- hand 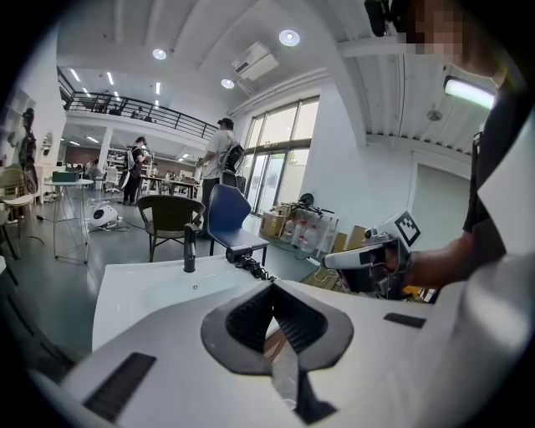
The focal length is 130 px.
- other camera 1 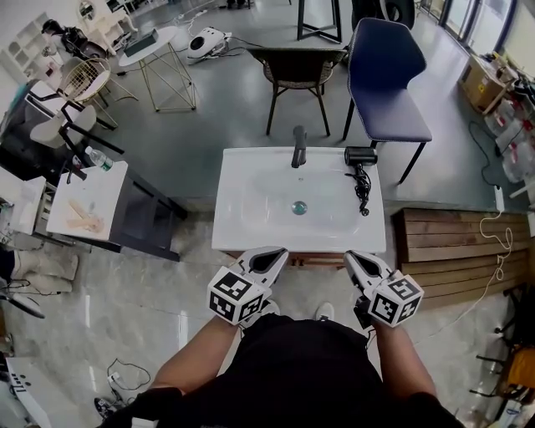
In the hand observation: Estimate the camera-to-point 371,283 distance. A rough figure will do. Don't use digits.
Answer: Fifteen centimetres.
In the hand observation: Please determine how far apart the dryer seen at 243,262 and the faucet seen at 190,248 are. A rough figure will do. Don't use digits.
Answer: Twenty-four centimetres.
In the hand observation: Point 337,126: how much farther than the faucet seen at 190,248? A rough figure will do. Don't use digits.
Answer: Two hundred eight centimetres.
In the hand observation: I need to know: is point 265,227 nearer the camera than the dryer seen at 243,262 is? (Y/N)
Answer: N.
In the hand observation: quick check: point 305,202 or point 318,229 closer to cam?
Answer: Point 318,229.
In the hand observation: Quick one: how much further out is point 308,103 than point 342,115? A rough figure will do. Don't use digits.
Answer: Ninety-nine centimetres.
